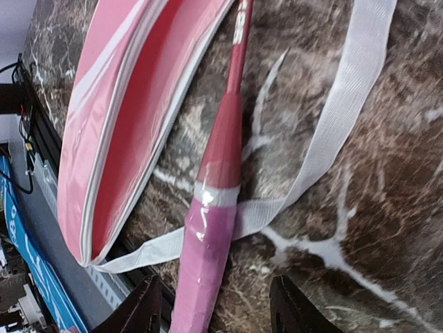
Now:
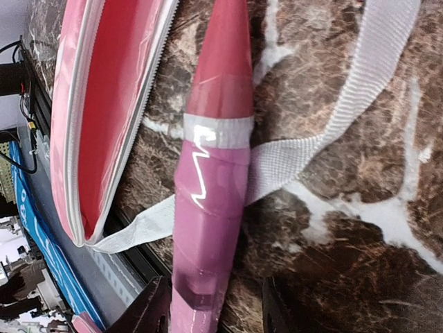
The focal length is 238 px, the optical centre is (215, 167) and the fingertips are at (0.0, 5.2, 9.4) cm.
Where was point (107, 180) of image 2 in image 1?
[119, 214]
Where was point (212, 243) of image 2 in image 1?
[209, 267]
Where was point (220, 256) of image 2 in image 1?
[214, 275]
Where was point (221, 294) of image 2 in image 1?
[212, 304]
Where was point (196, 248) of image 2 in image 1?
[199, 270]
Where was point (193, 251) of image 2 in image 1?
[196, 272]
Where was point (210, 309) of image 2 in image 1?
[204, 315]
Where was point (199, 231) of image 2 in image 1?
[201, 258]
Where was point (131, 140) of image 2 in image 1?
[143, 185]
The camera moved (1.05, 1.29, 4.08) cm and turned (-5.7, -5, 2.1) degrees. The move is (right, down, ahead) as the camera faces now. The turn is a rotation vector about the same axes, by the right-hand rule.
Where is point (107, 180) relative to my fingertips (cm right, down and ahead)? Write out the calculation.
Same point in image 1: (119, 214)
Lens distortion: small
With the camera's turn undone = (119, 214) rotated by (5.7, 5, -2.1) degrees = (145, 192)
Disparity in x = 145 - 107 = 38 px
Pixels from centre = 145 - 215 = -70 px
Depth = (focal length × move right - pixels from centre × move ahead) / disparity = (238 × 1.05 - (-70) × 4.08) / 38 = (249.9 - (-285.6)) / 38 = 535.5 / 38 = 14.1 cm
Right of the camera ≈ -6.9 cm
Down from the camera ≈ 0.8 cm
Offset = (right, down, depth) - fingertips = (-6.9, 0.8, 14.1) - (0.0, 5.2, 9.4) = (-6.9, -4.4, 4.7) cm
If I closed now, would that point be between the fingertips? no
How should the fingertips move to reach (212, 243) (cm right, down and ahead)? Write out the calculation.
Same point in image 1: (209, 267)
Lens distortion: small
With the camera's turn undone = (209, 267) rotated by (5.7, 5, -2.1) degrees = (233, 240)
Disparity in x = 233 - 212 = 21 px
Pixels from centre = 233 - 215 = 18 px
Depth = (focal length × move right - pixels from centre × move ahead) / disparity = (238 × 1.05 - 18 × 4.08) / 21 = (249.9 - 73.44) / 21 = 176.46 / 21 = 8.4 cm
Right of the camera = (x - centre x) × depth / focal length = (212 - 215) × 8.4 / 238 = -0.1 cm
Down from the camera = (y - centre y) × depth / focal length = (243 - 167) × 8.4 / 238 = 2.7 cm
Offset = (right, down, depth) - fingertips = (-0.1, 2.7, 8.4) - (0.0, 5.2, 9.4) = (-0.1, -2.5, -1.0) cm
If I closed now, would that point be between the fingertips? no
